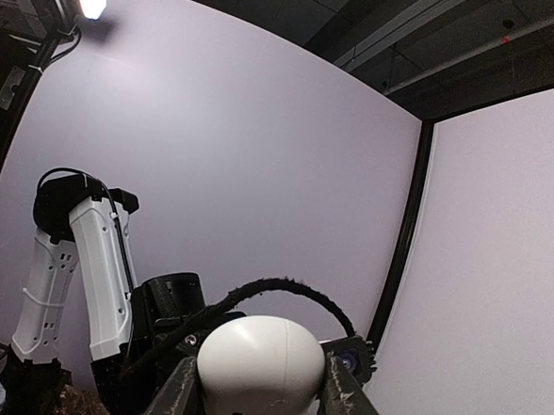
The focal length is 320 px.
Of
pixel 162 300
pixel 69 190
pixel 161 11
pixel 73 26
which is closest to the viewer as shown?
pixel 162 300

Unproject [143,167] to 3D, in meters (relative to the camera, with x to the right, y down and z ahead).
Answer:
(-0.277, -0.083, 0.630)

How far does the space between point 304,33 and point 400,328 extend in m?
2.96

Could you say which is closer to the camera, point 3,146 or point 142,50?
point 3,146

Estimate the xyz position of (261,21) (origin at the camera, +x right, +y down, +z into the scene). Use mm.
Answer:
(-133, -1849, 2842)

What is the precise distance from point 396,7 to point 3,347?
117.02 inches

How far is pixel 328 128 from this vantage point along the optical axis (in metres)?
0.80

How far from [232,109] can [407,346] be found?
0.72 metres

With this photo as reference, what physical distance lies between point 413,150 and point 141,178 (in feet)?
2.48

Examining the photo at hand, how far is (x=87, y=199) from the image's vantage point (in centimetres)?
32.3

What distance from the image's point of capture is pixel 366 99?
2.788 ft

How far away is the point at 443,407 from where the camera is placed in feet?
1.79

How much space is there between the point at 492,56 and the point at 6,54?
3.38 metres

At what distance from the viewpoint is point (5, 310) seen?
1.652 feet

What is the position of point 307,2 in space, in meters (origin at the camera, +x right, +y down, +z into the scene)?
(0.296, -1.831, 2.485)

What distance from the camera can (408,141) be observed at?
2.969 ft

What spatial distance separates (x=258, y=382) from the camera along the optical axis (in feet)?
0.26

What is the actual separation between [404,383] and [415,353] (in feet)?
0.27

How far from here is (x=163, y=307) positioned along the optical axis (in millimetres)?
259

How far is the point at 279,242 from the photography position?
74.3 centimetres

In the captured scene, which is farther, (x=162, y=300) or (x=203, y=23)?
(x=203, y=23)

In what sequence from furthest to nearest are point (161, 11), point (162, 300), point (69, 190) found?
point (161, 11) → point (69, 190) → point (162, 300)

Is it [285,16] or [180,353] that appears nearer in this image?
[180,353]
